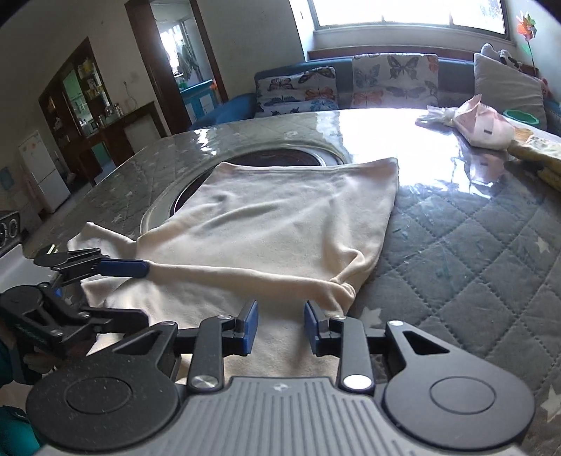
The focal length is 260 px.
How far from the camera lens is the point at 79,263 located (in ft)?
0.68

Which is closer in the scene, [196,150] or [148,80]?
[196,150]

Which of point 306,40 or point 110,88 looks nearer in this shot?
point 306,40

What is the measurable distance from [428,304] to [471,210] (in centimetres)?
13.4

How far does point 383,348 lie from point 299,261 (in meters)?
0.14

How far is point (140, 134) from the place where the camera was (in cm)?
266.7

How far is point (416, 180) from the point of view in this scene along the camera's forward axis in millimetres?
283

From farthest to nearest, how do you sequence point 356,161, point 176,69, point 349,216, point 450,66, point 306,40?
point 176,69 → point 306,40 → point 450,66 → point 356,161 → point 349,216

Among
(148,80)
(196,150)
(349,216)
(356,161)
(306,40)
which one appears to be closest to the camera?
(349,216)

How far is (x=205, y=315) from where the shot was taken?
198 mm

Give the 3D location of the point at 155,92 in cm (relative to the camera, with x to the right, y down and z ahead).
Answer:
(-135.5, -163.3, 226.2)

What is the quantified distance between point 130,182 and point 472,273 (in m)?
0.67

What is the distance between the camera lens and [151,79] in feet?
7.08

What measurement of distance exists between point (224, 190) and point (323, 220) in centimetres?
17.6

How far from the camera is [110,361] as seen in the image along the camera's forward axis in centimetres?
5.6

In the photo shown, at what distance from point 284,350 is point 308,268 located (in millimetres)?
76

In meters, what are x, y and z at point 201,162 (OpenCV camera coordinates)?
(-0.161, -0.162, 0.497)

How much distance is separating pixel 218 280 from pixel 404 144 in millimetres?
345

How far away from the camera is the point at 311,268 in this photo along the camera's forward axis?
215mm

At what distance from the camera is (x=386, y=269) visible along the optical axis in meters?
0.20

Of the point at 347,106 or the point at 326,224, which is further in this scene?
the point at 347,106

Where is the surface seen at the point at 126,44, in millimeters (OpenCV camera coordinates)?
(-1712, -2198, 1866)

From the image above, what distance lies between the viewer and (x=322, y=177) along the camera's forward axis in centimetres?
33.1
